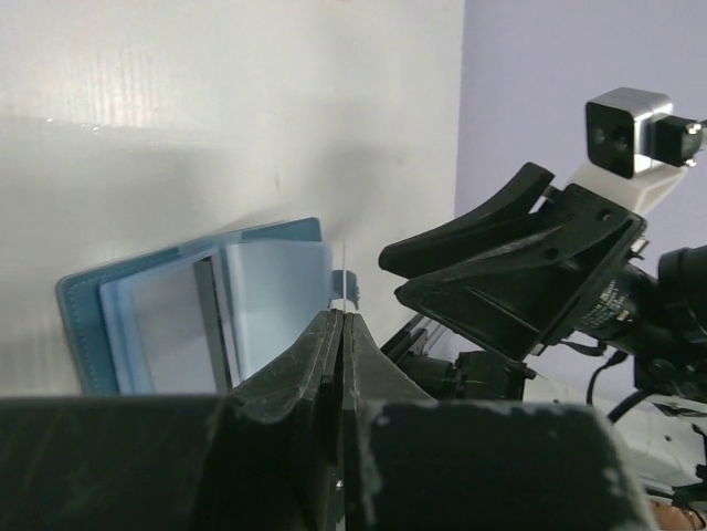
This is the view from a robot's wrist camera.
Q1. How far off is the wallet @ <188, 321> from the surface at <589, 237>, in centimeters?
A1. 20.5 centimeters

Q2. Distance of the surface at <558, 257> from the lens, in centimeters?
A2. 21.6 centimeters

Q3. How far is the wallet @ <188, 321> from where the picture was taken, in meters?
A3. 0.217 meters

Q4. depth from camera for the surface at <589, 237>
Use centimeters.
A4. 21.4 centimeters

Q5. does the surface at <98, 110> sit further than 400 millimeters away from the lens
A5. nope

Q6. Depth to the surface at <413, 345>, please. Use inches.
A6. 22.7 inches

